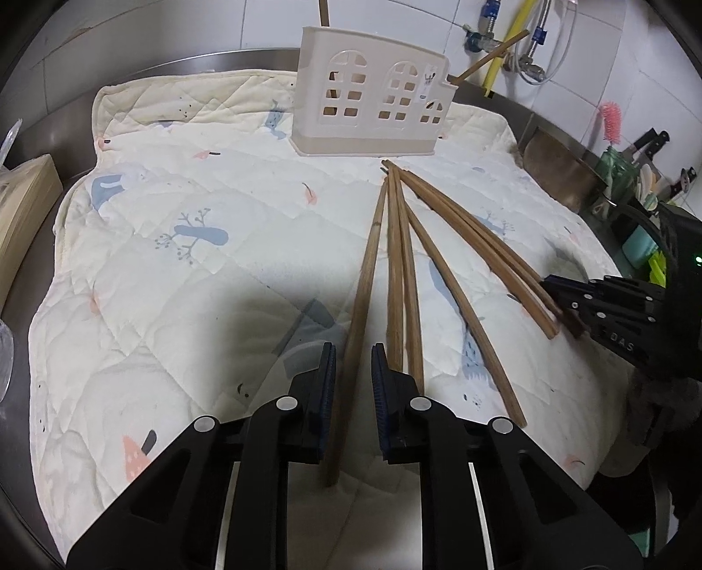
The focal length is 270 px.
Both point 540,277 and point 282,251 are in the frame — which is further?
point 540,277

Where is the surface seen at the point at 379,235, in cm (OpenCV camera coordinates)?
(1.9, -3.6, 19.9)

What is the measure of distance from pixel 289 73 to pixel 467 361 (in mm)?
375

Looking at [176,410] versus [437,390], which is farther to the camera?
[437,390]

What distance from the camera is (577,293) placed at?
16.4cm

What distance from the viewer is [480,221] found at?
243 mm

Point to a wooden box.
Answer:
(22, 210)

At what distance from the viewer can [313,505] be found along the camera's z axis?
0.283ft

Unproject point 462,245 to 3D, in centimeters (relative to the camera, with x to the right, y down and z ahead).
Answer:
(9.1, -3.2, 21.2)

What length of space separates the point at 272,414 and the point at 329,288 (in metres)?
0.101

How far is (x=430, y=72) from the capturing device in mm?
220

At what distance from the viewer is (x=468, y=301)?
6.65 inches

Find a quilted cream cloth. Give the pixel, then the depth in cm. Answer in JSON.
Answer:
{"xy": [175, 197], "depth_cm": 18.9}

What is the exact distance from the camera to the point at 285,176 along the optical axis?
23.2 centimetres

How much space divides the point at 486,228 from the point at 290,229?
0.173 m

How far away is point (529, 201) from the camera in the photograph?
31.5cm

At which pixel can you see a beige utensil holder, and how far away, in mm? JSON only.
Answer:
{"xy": [373, 109], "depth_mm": 242}

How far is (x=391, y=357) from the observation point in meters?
0.140

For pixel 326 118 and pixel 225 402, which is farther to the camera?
pixel 326 118

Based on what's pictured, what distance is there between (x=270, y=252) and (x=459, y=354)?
135 mm
